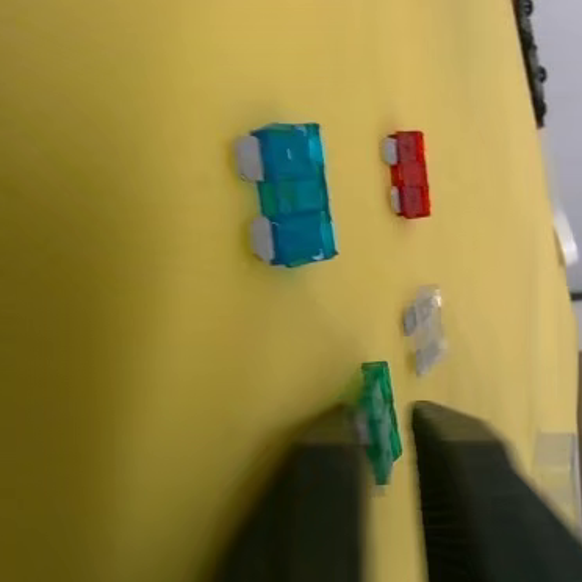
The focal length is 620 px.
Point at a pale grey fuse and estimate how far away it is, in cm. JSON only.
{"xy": [423, 329], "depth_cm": 14.8}
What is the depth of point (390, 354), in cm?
13.4
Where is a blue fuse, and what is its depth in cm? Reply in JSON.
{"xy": [288, 194], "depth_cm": 8.6}
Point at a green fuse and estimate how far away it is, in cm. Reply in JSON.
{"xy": [376, 423], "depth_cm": 10.7}
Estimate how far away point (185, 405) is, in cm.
7.0
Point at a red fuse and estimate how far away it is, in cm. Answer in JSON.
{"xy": [409, 174], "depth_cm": 14.1}
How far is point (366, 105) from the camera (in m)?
0.129
